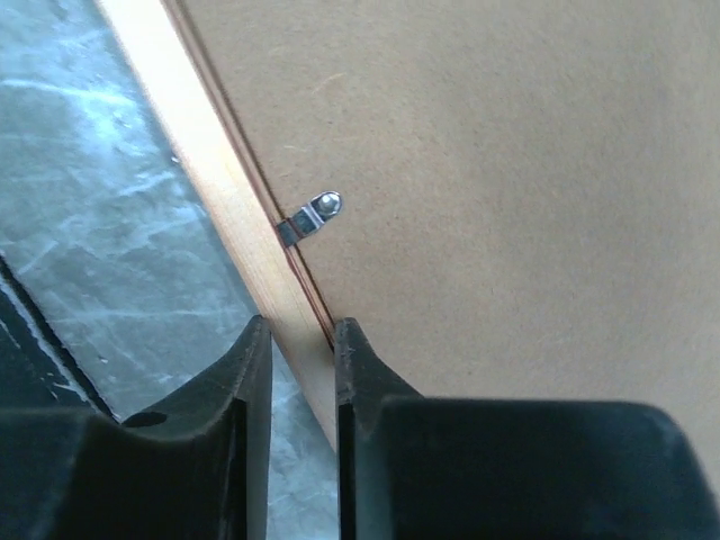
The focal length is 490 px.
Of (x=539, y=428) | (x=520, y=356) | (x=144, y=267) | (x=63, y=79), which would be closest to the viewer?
(x=539, y=428)

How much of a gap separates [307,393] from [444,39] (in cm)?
11.3

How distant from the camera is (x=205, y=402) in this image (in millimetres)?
81

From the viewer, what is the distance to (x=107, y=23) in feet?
0.418

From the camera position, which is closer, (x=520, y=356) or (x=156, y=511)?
(x=156, y=511)

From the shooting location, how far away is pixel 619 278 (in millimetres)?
165

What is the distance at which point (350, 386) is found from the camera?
3.54 inches

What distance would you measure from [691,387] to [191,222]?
0.185 m

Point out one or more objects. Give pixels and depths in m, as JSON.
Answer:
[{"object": "rail", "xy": [207, 169], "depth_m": 0.129}]

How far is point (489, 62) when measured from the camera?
13.6 centimetres

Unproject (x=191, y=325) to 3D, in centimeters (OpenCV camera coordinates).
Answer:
(-5.6, 1.9, 15.9)

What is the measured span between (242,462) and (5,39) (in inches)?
5.19

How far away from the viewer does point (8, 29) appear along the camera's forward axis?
12.5cm

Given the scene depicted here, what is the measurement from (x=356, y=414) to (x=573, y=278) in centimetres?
11.4

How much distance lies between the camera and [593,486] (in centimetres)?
3.1

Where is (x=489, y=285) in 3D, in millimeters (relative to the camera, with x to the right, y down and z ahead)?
(41, 5, 160)

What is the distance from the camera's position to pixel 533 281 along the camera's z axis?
162 millimetres

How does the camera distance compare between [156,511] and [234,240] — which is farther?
[234,240]
